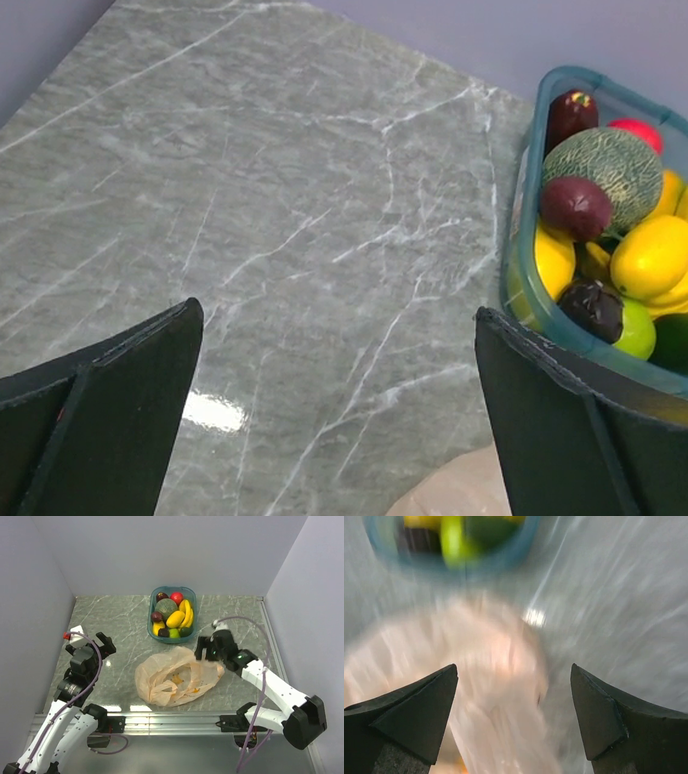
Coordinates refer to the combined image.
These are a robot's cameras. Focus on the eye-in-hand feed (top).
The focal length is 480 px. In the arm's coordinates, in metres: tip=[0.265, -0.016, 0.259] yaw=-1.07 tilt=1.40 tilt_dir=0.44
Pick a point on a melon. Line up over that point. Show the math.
Melon: pixel (619, 171)
Where the gripper would land: (246, 434)
Gap right in the image ~ 0.301 m
Gap up in the image ~ 0.232 m
Image right, in the arm's axes = (cos(yaw), sin(yaw)) = (cos(-1.07), sin(-1.07)) = (0.480, -0.877)
Image up, in the arm's axes = (-sin(yaw), cos(yaw)) = (0.877, 0.480)
Move = gap right * image right + gap up * image up = 0.301 * (0.480, -0.877) + 0.232 * (0.877, 0.480) = (0.348, -0.153) m
Goal = tip + move = (0.265, -0.016) + (0.348, -0.153) = (0.613, -0.169) m
Length of the move = sqrt(0.348**2 + (-0.153)**2) = 0.380 m
Lined up before moving (within 0.02 m)? 0.380 >= 0.02, so no
